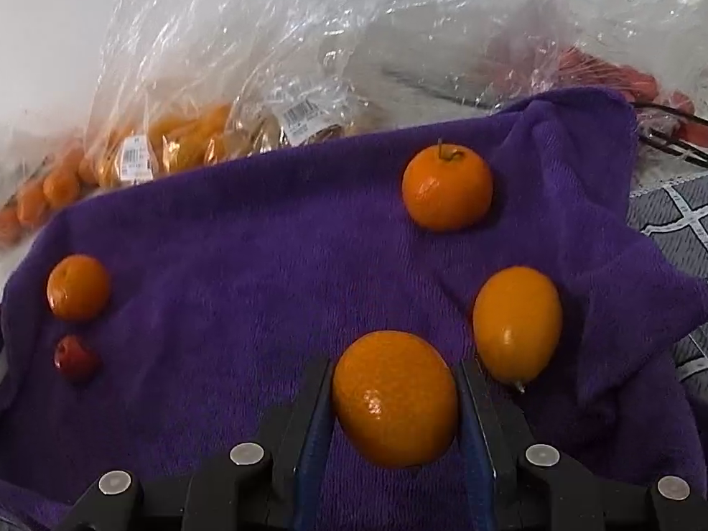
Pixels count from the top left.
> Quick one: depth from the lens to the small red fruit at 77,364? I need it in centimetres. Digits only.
17
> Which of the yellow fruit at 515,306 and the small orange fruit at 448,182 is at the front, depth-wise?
yellow fruit
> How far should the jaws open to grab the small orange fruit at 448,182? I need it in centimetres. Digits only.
4
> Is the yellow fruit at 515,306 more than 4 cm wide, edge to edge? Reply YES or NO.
NO
